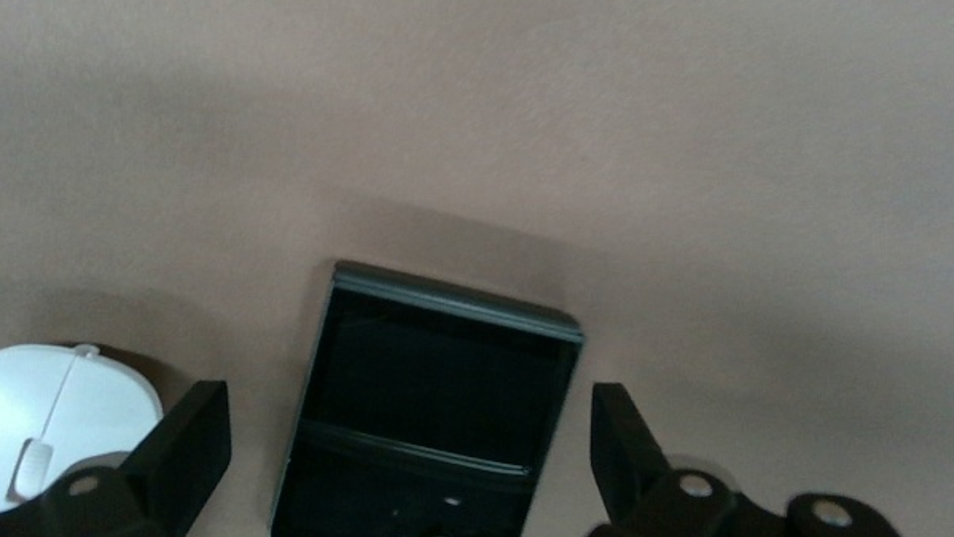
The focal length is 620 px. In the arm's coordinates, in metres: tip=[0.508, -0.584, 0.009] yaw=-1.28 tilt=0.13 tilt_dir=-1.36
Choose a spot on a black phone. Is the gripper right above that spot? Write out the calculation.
Black phone: pixel (429, 429)
Going straight down, the gripper lands at: (410, 421)
Error right in the image ≈ 0.005 m
Error up in the image ≈ -0.003 m
Image right, in the arm's axes = (cos(yaw), sin(yaw)) = (cos(-1.28), sin(-1.28)) = (0.287, -0.958)
Image up, in the arm's axes = (-sin(yaw), cos(yaw)) = (0.958, 0.287)
Move = error right * image right + error up * image up = 0.005 * (0.287, -0.958) + (-0.003) * (0.958, 0.287) = (-0.001, -0.006) m
New position = tip + move = (0.508, -0.584) + (-0.001, -0.006) = (0.507, -0.590) m
Length of the move = sqrt((-0.001)^2 + (-0.006)^2) = 0.006 m
Lined up (within 0.02 m)? 0.006 < 0.02, so yes
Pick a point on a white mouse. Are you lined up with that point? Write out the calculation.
White mouse: pixel (34, 426)
Going straight down, the gripper lands at: (410, 421)
Error right in the image ≈ -0.091 m
Error up in the image ≈ 0.009 m
Image right, in the arm's axes = (cos(yaw), sin(yaw)) = (cos(-1.28), sin(-1.28)) = (0.287, -0.958)
Image up, in the arm's axes = (-sin(yaw), cos(yaw)) = (0.958, 0.287)
Move = error right * image right + error up * image up = -0.091 * (0.287, -0.958) + 0.009 * (0.958, 0.287) = (-0.017, 0.090) m
New position = tip + move = (0.508, -0.584) + (-0.017, 0.090) = (0.491, -0.494) m
Length of the move = sqrt((-0.017)^2 + 0.090^2) = 0.092 m
Lined up (within 0.02 m)? 0.092 >= 0.02, so no
